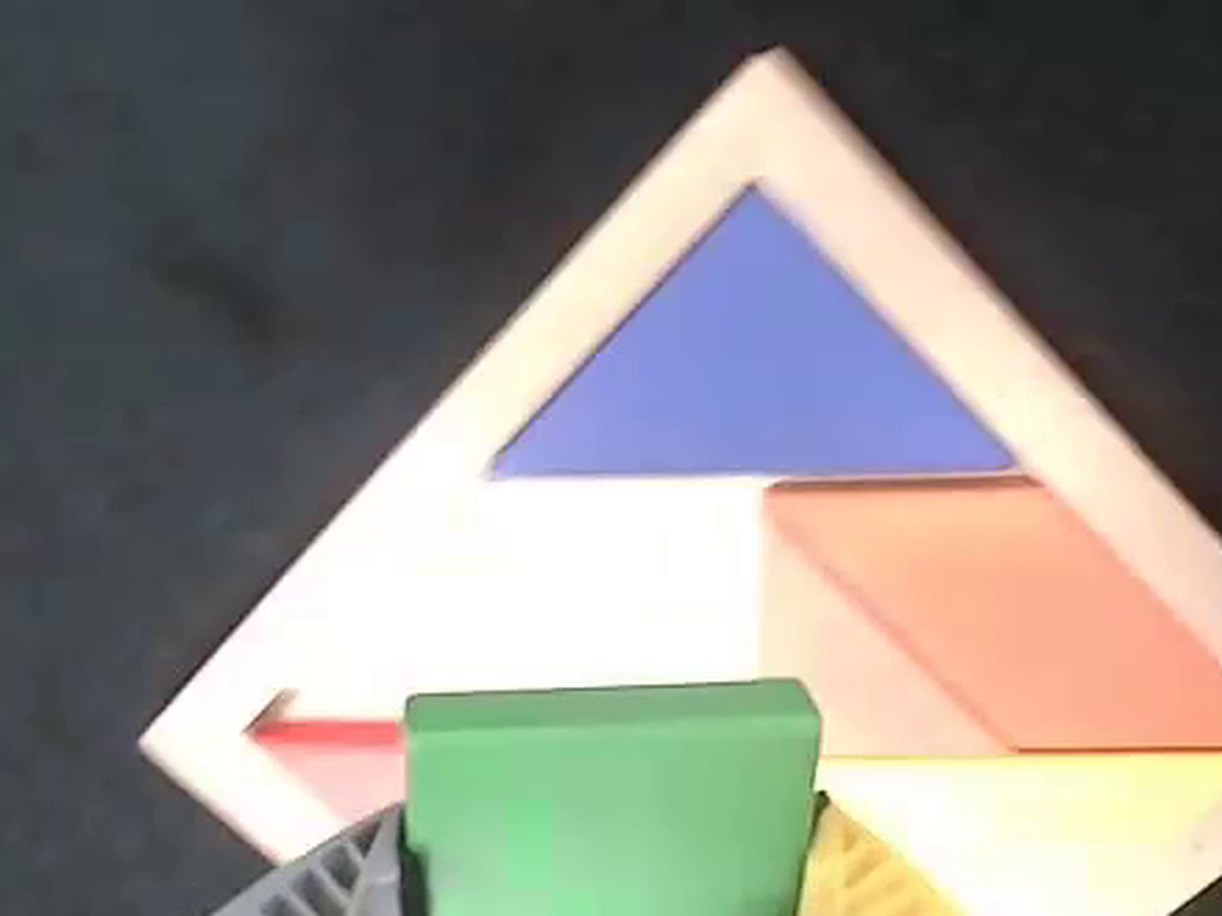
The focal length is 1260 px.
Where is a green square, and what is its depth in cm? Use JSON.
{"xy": [611, 839], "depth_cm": 11.7}
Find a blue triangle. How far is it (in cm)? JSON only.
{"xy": [752, 366], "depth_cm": 15.6}
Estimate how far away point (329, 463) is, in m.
0.170
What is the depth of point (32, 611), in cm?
18.2
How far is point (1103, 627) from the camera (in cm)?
16.3
